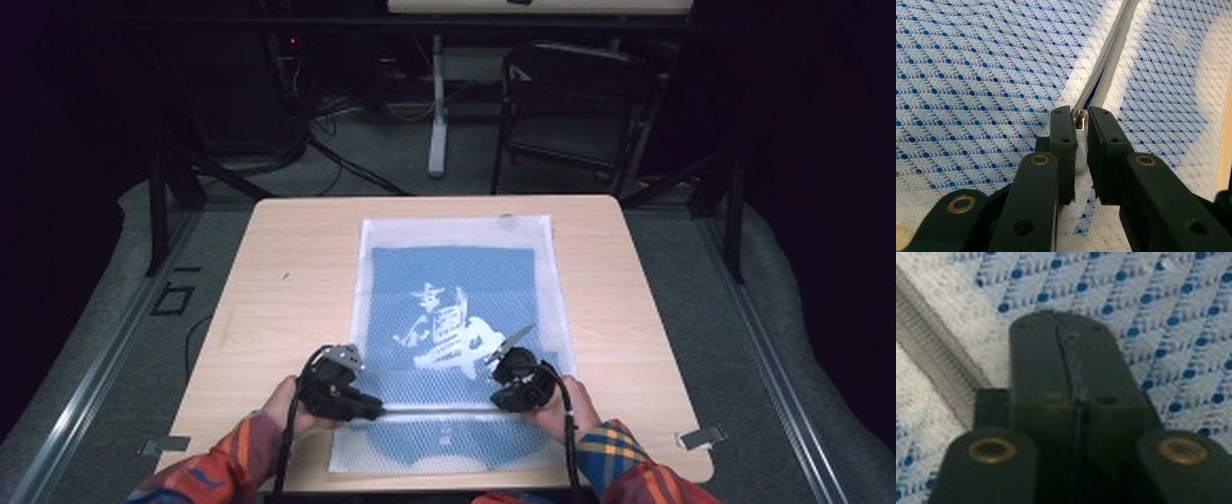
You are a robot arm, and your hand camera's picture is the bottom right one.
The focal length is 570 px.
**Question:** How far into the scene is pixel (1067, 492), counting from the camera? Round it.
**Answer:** Approx. 8 cm.

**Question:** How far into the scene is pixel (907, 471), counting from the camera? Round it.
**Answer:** Approx. 12 cm.

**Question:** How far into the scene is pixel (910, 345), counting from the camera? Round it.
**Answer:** Approx. 13 cm.

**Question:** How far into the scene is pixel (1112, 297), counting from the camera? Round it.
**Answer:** Approx. 13 cm.

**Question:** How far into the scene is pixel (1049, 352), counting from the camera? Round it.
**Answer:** Approx. 9 cm.

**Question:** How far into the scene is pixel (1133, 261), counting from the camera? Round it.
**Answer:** Approx. 13 cm.

